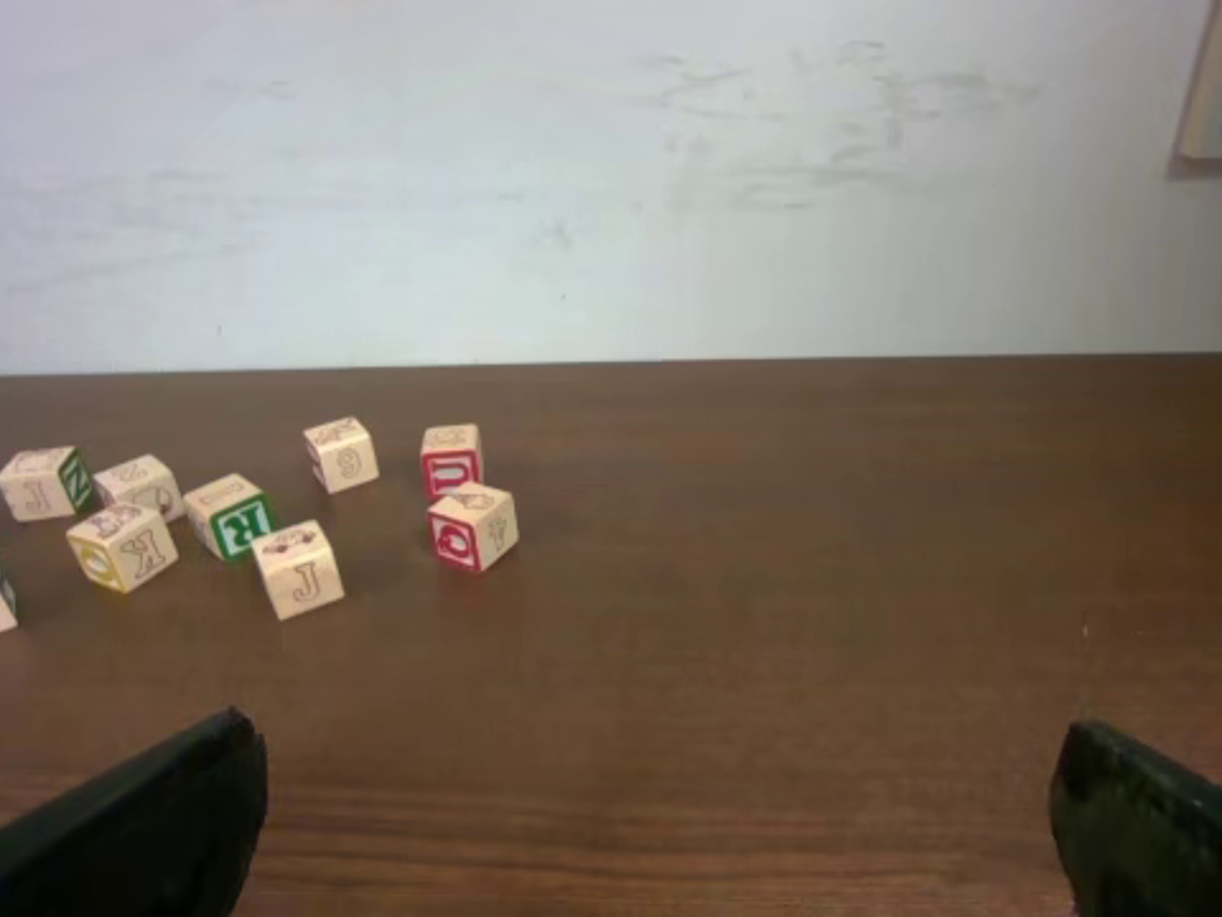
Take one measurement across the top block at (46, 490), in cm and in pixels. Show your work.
Physical size ≈ 3.8 cm
Edges: (40, 449), (50, 517)
Apparent size = √((50 − 40)² + (517 − 449)²) = 69 px
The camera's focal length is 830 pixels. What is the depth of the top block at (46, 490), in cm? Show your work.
Distance from the camera = focal length × physical size / apparent size = 830 × 3.8 / 69 = 45.7 cm
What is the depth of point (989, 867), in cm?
26.2
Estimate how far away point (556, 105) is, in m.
0.547
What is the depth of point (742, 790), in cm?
29.1
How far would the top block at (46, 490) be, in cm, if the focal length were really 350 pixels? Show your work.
Distance from the camera = focal length × physical size / apparent size = 350 × 3.8 / 69 = 19.3 cm
